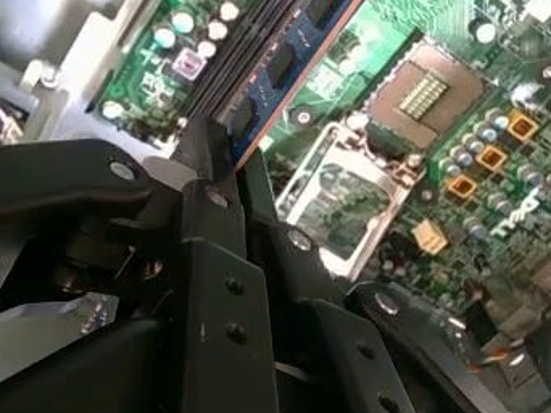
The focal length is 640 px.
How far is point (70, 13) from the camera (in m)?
0.28
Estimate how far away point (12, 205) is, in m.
0.09
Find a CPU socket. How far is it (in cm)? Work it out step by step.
Location: (414, 100)
Edge pixels: (395, 132), (455, 60)
Span in pixels = √((455 − 395)² + (132 − 60)²) = 94 px
True span ≈ 3.9 cm
Distance = focal length × true span ÷ span in pixels = 640 × 3.9 ÷ 94 = 26.6 cm
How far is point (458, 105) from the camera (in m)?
0.28
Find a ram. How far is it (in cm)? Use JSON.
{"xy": [300, 50], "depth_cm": 14.6}
